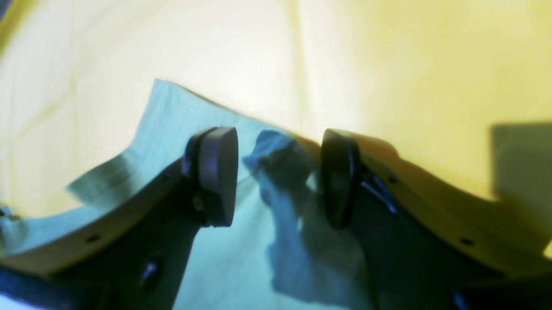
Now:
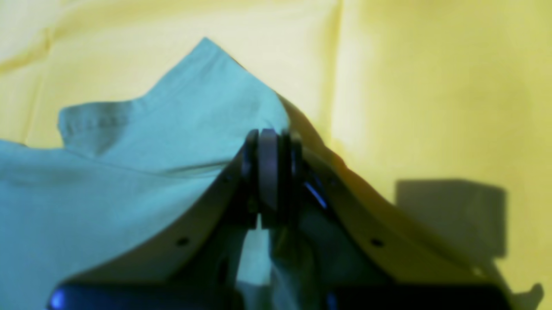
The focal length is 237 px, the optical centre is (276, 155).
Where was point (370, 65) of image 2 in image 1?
out of view
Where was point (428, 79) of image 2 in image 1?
out of view
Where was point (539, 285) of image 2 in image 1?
out of view
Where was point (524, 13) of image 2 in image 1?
out of view
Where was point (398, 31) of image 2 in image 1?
out of view
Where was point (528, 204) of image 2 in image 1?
out of view
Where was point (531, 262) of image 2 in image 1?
out of view
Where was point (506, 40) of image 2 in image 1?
out of view
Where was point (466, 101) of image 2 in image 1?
out of view
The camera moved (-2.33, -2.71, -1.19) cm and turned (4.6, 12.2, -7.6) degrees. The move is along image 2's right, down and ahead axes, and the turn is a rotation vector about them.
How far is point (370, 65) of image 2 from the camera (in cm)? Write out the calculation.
Match in image 1: out of view, so can't triangulate
Depth by eye: about 14.4 cm
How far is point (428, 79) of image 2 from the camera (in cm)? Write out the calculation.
Match in image 1: out of view, so can't triangulate
Depth by eye: about 13.4 cm
